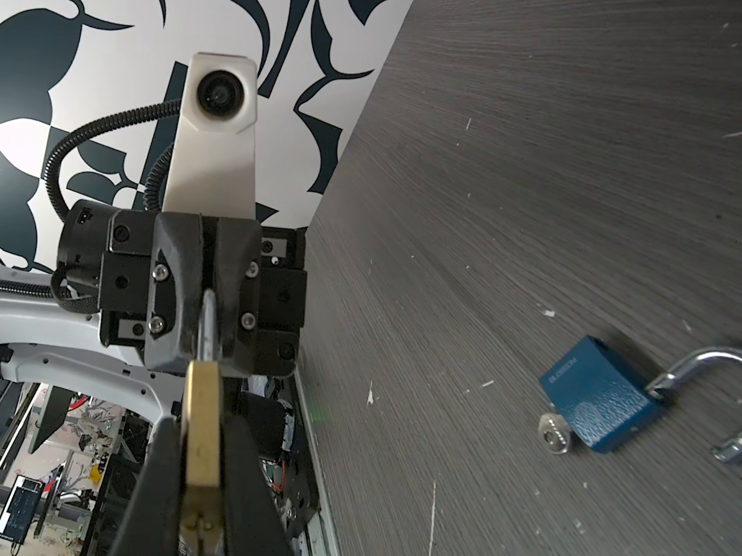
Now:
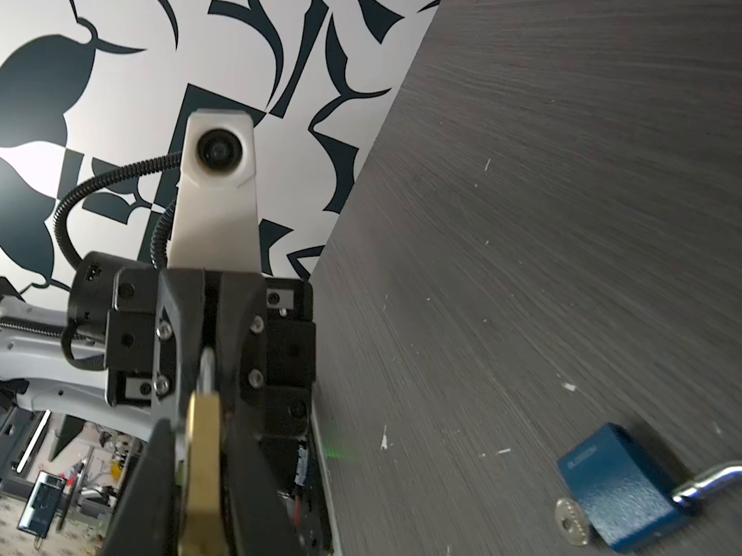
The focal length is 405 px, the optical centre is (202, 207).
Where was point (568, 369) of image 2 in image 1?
[547, 297]
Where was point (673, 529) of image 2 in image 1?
[648, 422]
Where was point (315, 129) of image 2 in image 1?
[300, 109]
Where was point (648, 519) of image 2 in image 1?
[626, 416]
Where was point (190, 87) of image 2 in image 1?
[177, 65]
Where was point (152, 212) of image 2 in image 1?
[138, 189]
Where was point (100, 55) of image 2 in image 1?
[86, 30]
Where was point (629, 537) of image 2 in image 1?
[608, 435]
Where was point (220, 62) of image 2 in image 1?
[207, 40]
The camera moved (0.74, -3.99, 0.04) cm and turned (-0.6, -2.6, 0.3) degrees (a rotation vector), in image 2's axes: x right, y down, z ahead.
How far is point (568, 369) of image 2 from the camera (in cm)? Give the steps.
Same point in image 1: (547, 297)
Lens distortion: small, but non-square pixels can throw off triangulation
Depth by eye ≈ 23.0 cm
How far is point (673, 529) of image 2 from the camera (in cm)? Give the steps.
Same point in image 1: (648, 422)
Lens distortion: small, but non-square pixels can throw off triangulation
Depth by eye ≈ 16.7 cm
